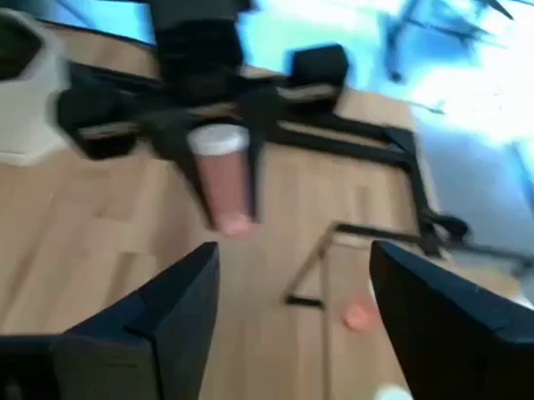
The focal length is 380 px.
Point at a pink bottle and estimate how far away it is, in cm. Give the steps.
Location: (217, 140)
Endpoints: (218, 124), (222, 233)
Span in pixels = √((222 - 218)² + (233 - 124)²) = 109 px
True span ≈ 6.9 cm
Depth = focal length · true span / span in pixels = 380 · 6.9 / 109 = 24.1 cm
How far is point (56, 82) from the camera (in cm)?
44.9
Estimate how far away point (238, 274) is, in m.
0.47
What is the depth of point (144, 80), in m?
0.60
